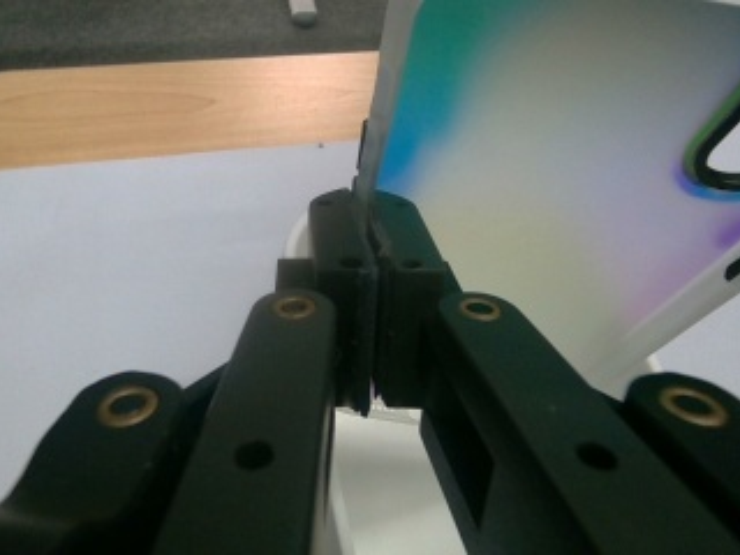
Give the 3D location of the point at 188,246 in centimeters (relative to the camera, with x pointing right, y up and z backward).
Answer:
(-8.8, 1.5, -23.6)

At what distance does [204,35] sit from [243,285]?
126.8cm

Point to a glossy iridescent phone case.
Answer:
(576, 174)

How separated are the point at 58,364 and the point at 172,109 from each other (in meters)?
0.17

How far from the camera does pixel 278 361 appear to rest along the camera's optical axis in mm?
68

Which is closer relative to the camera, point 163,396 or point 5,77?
point 163,396

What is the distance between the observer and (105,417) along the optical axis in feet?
0.19

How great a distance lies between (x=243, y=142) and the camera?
11.80 inches

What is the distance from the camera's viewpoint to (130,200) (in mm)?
242

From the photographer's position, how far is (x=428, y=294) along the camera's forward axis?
0.09m

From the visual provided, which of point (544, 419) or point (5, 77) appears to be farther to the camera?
point (5, 77)

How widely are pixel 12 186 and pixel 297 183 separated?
0.466 feet

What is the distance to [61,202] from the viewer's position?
23.3 centimetres

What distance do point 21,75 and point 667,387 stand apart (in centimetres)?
36.9

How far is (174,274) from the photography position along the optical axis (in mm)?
228

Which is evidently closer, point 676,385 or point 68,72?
point 676,385

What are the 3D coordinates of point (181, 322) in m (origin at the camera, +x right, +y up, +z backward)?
(-0.084, -0.020, -0.217)

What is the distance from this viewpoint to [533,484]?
0.182ft
